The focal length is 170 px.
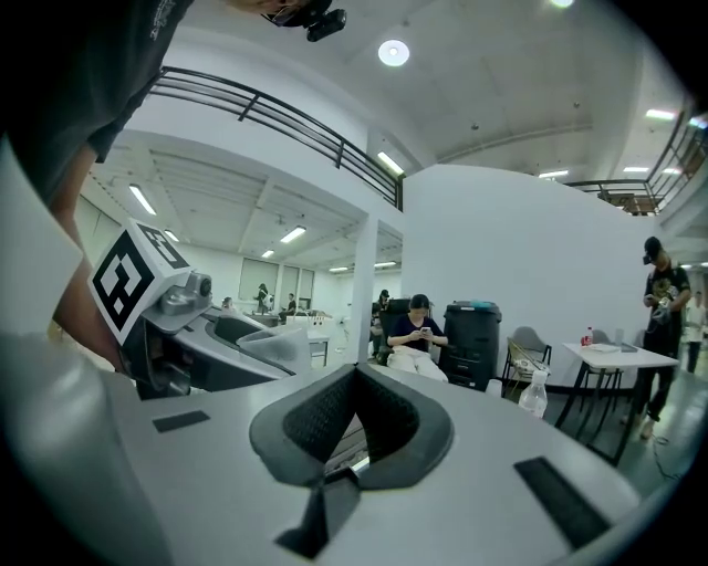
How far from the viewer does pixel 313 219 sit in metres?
3.227

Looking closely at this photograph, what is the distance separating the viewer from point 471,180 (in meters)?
2.129

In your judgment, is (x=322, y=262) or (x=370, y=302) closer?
(x=370, y=302)

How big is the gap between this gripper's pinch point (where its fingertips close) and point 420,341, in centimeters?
159.1

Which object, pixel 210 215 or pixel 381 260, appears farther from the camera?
pixel 381 260

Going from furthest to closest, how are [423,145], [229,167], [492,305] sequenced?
[423,145] → [229,167] → [492,305]

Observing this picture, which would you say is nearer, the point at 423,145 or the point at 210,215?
the point at 210,215

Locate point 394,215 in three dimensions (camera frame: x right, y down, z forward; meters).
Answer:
(0.702, -1.215, 2.872)

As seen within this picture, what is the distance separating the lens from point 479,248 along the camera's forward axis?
6.652 ft

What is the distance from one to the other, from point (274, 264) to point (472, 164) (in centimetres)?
756.0

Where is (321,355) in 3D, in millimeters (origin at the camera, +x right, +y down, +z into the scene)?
(-426, 916, 1957)

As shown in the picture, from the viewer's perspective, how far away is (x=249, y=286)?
15.302 ft

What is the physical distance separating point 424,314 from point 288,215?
296.8 cm

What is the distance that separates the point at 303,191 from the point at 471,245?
8.075ft

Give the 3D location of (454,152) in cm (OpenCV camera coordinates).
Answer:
(334.5, -442.4, 434.4)

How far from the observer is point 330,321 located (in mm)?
5289

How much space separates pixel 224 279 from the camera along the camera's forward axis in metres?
4.429

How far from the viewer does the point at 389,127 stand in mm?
3081

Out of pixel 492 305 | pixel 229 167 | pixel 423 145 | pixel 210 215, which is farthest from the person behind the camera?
pixel 423 145

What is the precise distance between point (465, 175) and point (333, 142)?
222.0 centimetres

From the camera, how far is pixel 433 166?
8.782 feet

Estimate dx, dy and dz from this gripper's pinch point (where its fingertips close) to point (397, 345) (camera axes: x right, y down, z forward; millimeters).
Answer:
(392, 531, 1346)

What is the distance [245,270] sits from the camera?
4.570m

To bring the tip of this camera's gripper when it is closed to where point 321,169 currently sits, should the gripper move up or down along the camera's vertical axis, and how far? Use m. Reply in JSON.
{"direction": "up", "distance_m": 1.499}

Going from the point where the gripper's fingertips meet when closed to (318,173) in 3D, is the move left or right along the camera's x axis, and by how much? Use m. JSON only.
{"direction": "left", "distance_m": 0.468}

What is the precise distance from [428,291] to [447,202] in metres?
1.520

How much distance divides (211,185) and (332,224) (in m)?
2.358
